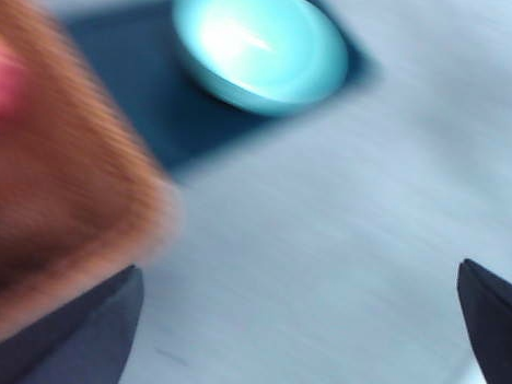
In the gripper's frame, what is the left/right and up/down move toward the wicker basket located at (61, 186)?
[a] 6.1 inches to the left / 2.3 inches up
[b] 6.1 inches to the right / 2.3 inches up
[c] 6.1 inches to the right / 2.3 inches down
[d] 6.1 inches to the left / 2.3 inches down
[d] 6.1 inches to the left / 2.3 inches down

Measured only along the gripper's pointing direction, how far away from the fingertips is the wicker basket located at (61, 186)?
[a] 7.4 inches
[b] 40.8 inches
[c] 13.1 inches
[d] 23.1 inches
[a] 7.4 inches

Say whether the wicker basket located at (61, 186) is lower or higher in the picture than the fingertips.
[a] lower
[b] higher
[b] higher

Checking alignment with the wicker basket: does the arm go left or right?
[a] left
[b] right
[a] left

